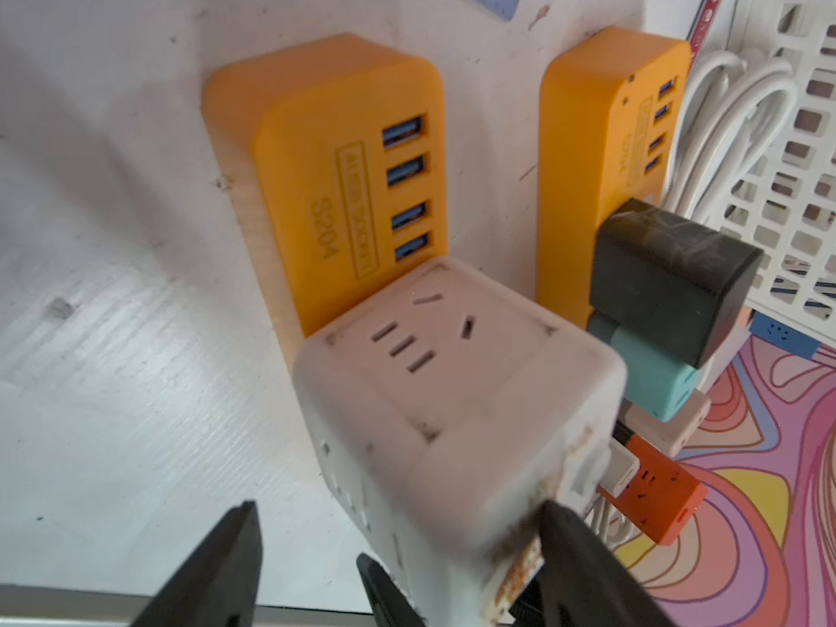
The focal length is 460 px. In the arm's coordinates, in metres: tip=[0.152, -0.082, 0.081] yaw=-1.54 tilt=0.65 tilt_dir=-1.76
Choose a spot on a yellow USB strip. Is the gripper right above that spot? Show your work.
Yellow USB strip: at (347, 170)
Where the gripper would land: (350, 468)
Gap right in the picture ≈ 0.020 m
Gap up in the picture ≈ 0.055 m
Picture right, in the arm's axes = (cos(yaw), sin(yaw)) = (cos(-1.54), sin(-1.54)) = (0.031, -1.000)
Picture up, in the arm's axes = (-sin(yaw), cos(yaw)) = (1.000, 0.031)
Move = gap right × picture right + gap up × picture up = 0.020 × (0.031, -1.000) + 0.055 × (1.000, 0.031) = (0.056, -0.018) m
New position = tip + move = (0.152, -0.082) + (0.056, -0.018) = (0.208, -0.100) m
Length of the move = √(0.056² + (-0.018)²) = 0.059 m
Lined up (within 0.02 m)? 0.059 ≥ 0.02, so no
